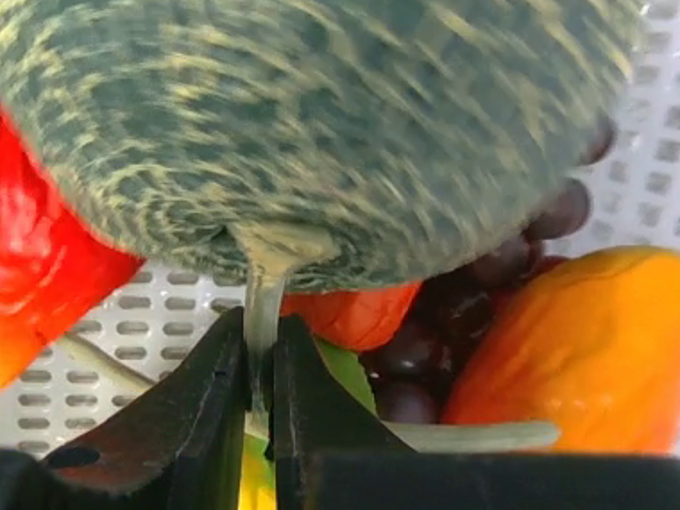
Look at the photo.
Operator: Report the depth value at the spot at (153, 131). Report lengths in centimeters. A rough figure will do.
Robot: 10
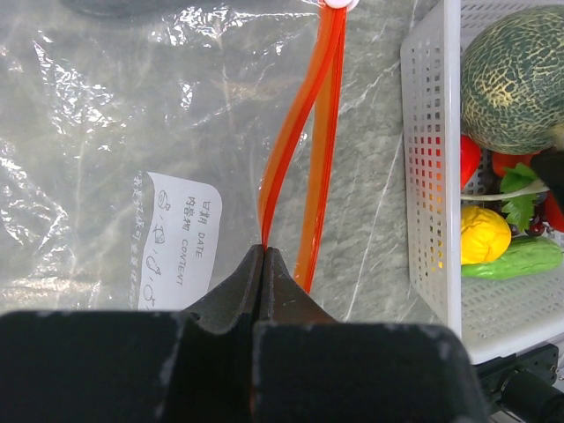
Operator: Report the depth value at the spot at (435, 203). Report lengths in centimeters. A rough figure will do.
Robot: 31
